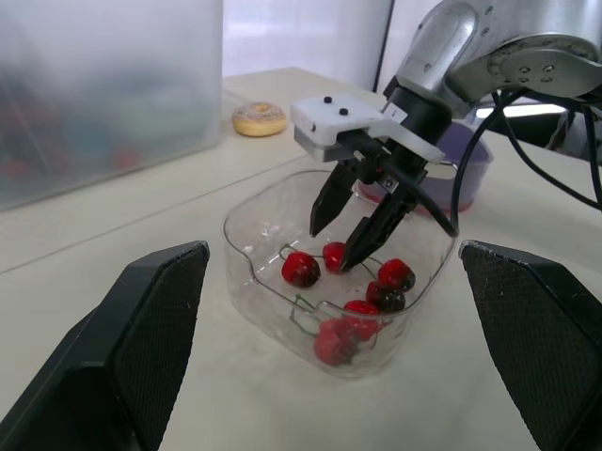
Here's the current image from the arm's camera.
**For this image, determine the depth of the point at [468, 248].
A: 5.5 centimetres
B: 9.9 centimetres
C: 31.4 centimetres
D: 17.6 centimetres**
B: 9.9 centimetres

**The point at [407, 287] is how far from the point at [478, 64]?
A: 17.8 centimetres
B: 9.7 centimetres**
A: 17.8 centimetres

**For this image, determine the depth of the point at [31, 214].
A: 60.0 centimetres
B: 37.6 centimetres**
B: 37.6 centimetres

